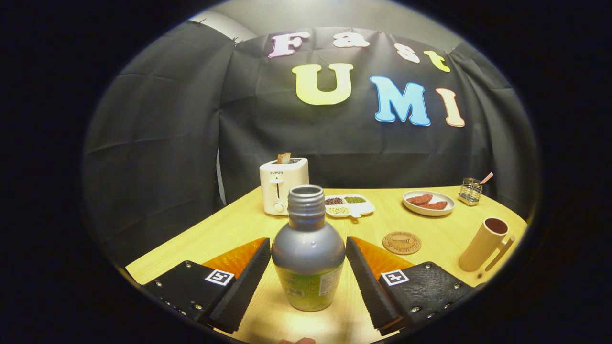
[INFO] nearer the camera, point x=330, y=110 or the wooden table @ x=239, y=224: the wooden table @ x=239, y=224
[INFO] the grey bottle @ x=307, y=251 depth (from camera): 3.8 inches
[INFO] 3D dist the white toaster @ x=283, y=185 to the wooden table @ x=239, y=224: 6.6 inches
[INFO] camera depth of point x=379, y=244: 10.4 inches
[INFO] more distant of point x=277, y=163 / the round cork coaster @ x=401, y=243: point x=277, y=163
